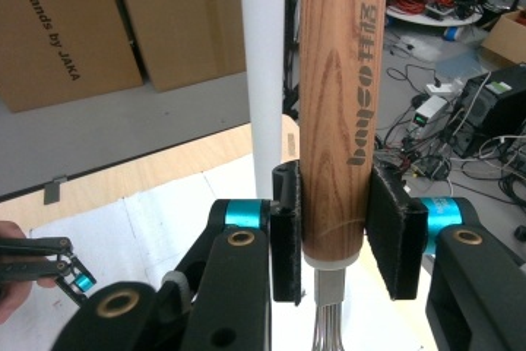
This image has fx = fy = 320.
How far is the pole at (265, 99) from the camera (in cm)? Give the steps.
Actual size ≈ 1.9 cm
Edge pixels: (249, 99), (282, 99)
Size in pixels = 282 − 249 = 33 px
Distance = focal length × actual size / size in pixels = 320 × 1.9 / 33 = 18.4 cm
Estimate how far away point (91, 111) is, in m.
1.61
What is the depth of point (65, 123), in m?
1.54
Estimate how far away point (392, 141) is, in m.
1.60
